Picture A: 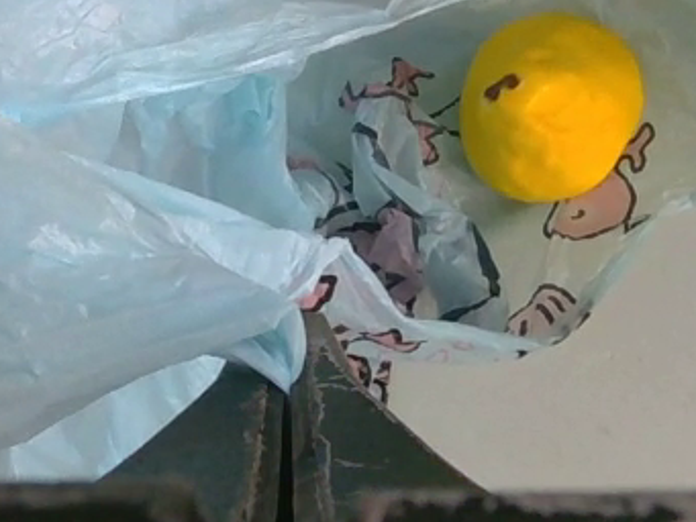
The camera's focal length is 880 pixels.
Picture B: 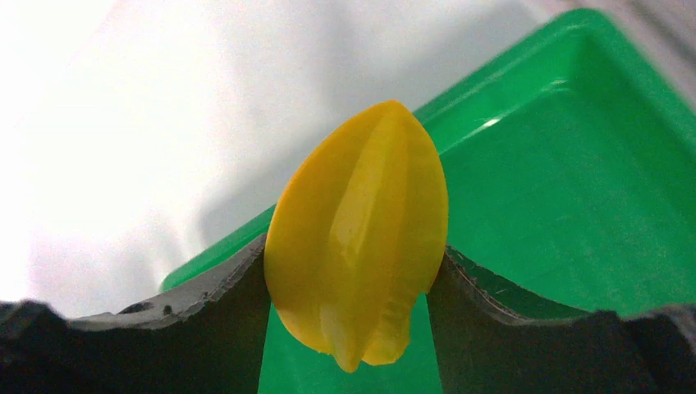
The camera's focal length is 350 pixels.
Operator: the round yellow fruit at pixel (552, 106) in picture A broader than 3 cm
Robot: yes
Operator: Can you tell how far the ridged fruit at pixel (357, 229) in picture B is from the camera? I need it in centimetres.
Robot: Looks like 10.4 cm.
